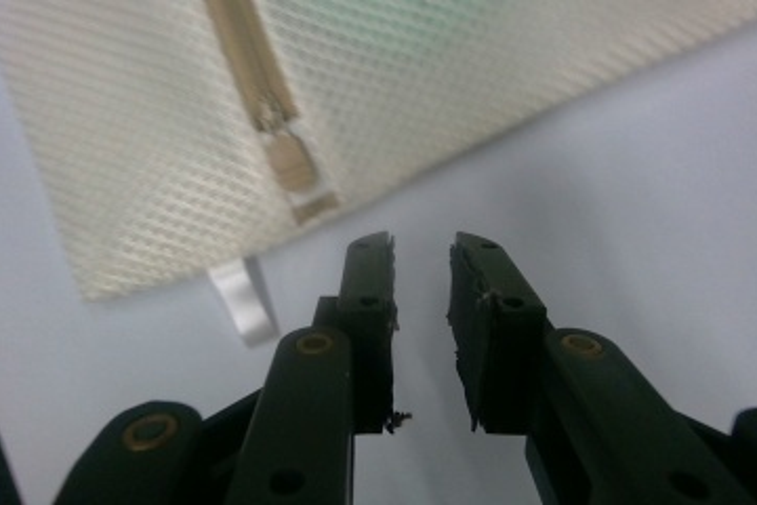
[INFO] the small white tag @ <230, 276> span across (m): 0.011
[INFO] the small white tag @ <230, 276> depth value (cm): 15.0
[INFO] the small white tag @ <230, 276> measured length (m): 0.027
